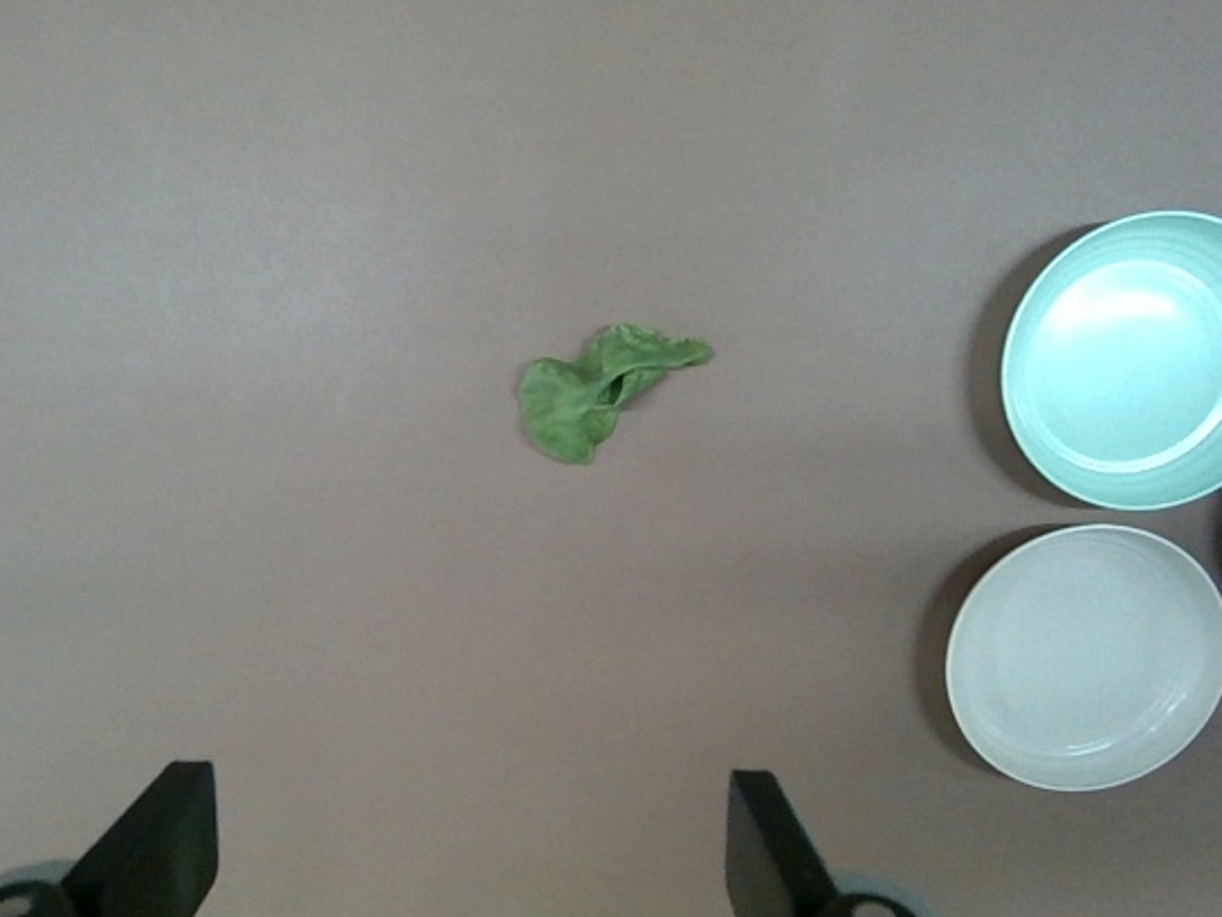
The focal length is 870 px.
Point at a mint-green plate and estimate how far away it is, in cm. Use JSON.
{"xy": [1122, 344], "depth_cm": 59.1}
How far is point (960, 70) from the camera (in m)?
0.574
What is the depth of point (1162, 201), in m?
0.583
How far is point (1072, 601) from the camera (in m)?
0.622
